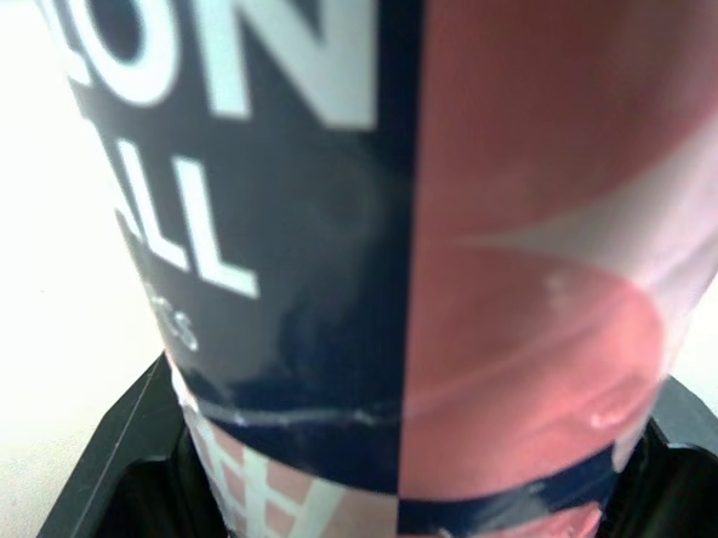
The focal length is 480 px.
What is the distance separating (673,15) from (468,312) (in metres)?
0.027

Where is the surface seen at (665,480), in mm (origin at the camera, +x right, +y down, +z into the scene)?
(40, 28, 61)

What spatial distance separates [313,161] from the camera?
0.120 feet

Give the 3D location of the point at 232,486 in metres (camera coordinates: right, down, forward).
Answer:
(-0.016, 0.028, 0.060)

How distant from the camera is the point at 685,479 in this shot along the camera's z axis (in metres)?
0.060

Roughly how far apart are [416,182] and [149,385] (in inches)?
2.13

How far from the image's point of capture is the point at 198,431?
5.9cm

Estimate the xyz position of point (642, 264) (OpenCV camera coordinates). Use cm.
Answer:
(2.7, 0.0, 4.5)

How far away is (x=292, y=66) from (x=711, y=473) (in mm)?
68

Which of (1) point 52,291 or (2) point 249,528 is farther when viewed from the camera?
(1) point 52,291

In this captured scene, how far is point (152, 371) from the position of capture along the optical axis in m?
0.073

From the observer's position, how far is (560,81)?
0.113ft

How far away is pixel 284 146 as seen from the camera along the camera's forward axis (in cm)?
3.6

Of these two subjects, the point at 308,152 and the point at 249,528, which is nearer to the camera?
the point at 308,152

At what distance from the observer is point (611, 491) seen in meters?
0.063

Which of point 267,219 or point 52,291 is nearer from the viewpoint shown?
point 267,219

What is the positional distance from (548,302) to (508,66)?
0.070 feet

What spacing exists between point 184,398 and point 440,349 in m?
0.032

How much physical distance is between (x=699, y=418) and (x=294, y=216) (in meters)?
0.062

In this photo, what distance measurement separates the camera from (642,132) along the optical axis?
3.8 centimetres

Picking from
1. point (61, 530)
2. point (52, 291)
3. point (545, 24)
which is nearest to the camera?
point (545, 24)

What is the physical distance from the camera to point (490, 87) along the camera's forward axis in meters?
0.034

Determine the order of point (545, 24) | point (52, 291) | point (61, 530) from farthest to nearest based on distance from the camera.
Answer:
point (52, 291) → point (61, 530) → point (545, 24)
